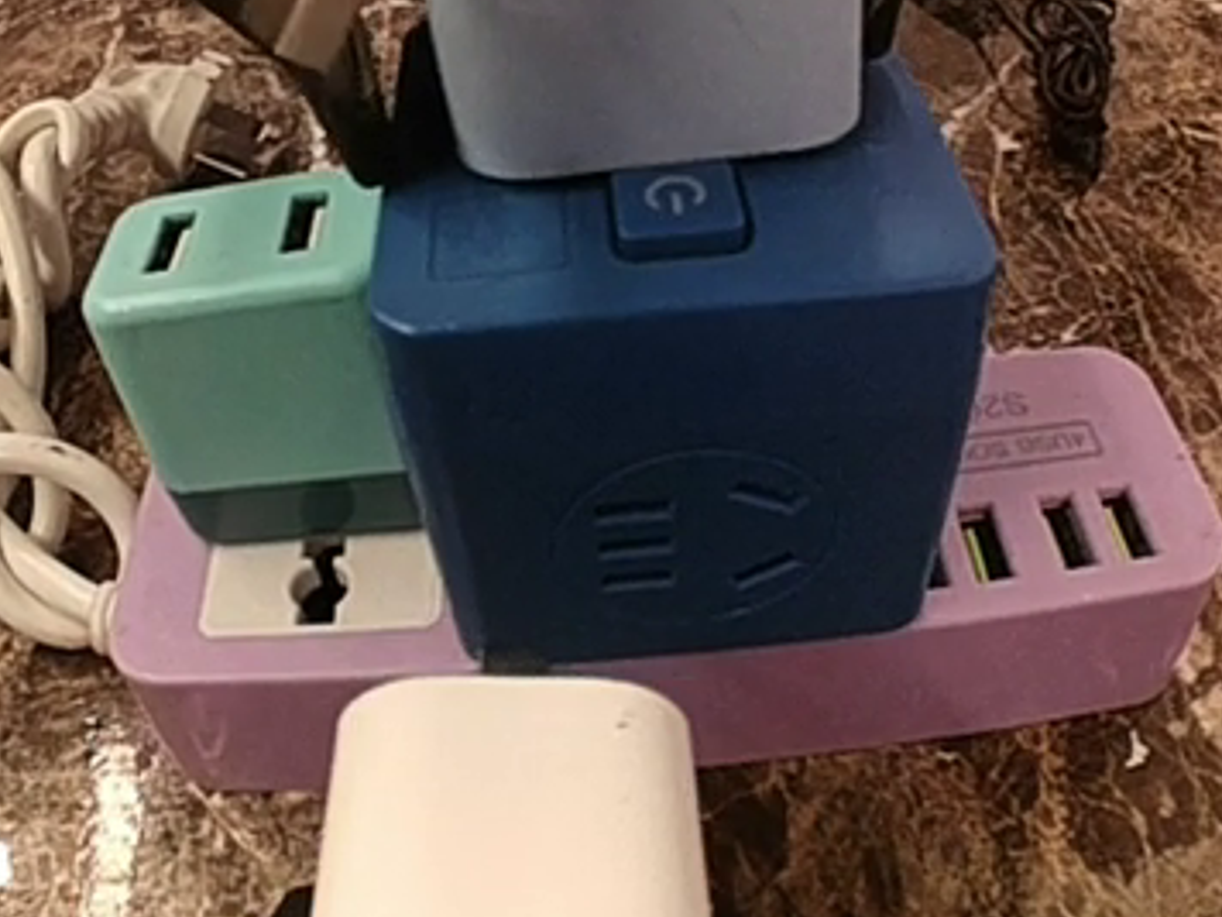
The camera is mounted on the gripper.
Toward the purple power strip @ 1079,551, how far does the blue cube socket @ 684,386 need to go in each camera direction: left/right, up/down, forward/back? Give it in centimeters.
right by 6.2cm, down by 2.4cm, forward by 3.8cm
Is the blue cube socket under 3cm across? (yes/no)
no
